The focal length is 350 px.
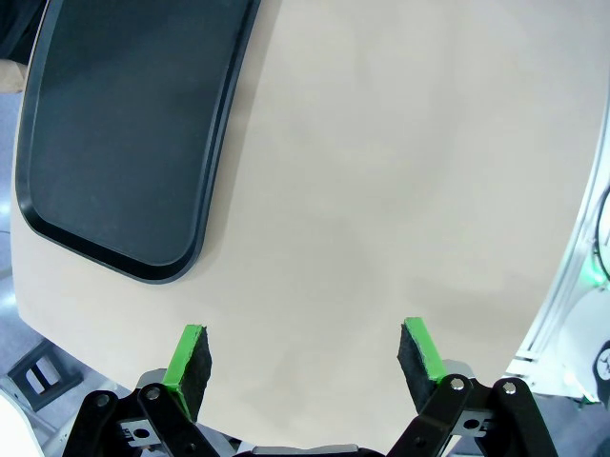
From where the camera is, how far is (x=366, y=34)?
23.1cm

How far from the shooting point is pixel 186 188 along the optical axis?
27.9 centimetres

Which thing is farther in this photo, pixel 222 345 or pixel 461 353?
pixel 222 345

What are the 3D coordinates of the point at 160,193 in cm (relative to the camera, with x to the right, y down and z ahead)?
(-12.6, -3.5, 28.4)

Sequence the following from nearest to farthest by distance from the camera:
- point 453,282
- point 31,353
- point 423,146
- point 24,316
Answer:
point 423,146
point 453,282
point 24,316
point 31,353

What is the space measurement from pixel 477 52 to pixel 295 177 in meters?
0.179

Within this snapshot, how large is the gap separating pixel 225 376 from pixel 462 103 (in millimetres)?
328

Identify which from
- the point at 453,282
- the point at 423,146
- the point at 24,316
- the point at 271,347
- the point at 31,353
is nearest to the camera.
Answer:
the point at 423,146

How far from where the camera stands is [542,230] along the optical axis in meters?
0.243

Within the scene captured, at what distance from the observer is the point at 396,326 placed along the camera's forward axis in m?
0.282

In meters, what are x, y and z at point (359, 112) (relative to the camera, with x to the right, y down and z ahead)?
(0.042, -0.092, 0.247)

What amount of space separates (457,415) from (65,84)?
0.407 meters

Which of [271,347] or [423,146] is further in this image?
[271,347]

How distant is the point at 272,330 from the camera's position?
0.301 metres

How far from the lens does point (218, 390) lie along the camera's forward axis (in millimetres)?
329

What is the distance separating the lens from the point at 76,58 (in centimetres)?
26.7

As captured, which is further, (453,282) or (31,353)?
(31,353)

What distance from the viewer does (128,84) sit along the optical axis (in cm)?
26.5

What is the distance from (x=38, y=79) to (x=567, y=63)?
0.529 meters

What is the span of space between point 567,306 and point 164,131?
0.530 m

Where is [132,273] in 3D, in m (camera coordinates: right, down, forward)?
(-0.159, 0.037, 0.293)

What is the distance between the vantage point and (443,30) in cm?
22.1

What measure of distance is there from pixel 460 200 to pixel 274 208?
0.487ft
